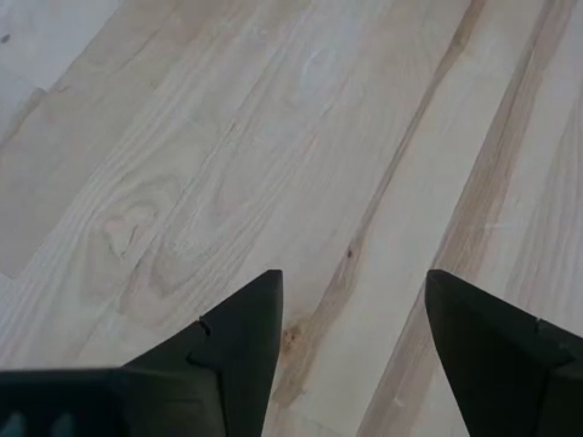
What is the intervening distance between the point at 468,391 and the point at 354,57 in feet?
0.69

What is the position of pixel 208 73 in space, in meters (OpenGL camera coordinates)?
(-0.048, 0.084, -0.233)

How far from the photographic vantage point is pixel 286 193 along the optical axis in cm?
21.8

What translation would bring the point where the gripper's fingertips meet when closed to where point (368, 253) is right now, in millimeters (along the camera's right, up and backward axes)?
(24, 1, -104)

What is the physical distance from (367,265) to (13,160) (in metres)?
0.19

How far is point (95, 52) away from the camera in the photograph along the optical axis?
231 millimetres

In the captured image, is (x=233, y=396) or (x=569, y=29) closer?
(x=233, y=396)

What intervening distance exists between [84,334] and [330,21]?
0.736ft

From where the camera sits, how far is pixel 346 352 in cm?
19.9

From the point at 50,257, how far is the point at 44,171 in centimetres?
4.6

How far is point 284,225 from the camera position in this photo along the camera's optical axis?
0.702ft

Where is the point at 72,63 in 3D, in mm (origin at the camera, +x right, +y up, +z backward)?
(-122, 86, -228)

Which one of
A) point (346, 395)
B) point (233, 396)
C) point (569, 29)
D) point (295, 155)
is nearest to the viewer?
point (233, 396)

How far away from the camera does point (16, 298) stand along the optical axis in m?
0.20

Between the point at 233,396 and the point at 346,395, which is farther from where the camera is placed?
the point at 346,395

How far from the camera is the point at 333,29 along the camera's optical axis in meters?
0.24

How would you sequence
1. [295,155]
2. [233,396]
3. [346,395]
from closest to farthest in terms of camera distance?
[233,396] → [346,395] → [295,155]

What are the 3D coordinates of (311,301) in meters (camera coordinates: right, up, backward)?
(0.011, -0.043, -0.205)

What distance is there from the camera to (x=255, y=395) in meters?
0.08

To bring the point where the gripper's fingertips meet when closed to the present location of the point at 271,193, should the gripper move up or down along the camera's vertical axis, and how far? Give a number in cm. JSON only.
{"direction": "up", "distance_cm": 3.4}

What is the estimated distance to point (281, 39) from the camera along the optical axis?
241 mm

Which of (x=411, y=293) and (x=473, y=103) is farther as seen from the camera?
(x=473, y=103)

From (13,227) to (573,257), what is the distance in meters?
0.30

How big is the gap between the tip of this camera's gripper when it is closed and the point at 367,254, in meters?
0.11

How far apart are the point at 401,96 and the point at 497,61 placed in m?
0.07

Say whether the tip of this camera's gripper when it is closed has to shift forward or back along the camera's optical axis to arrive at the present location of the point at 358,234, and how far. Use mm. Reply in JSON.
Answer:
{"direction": "forward", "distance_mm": 107}

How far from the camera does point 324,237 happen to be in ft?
0.70
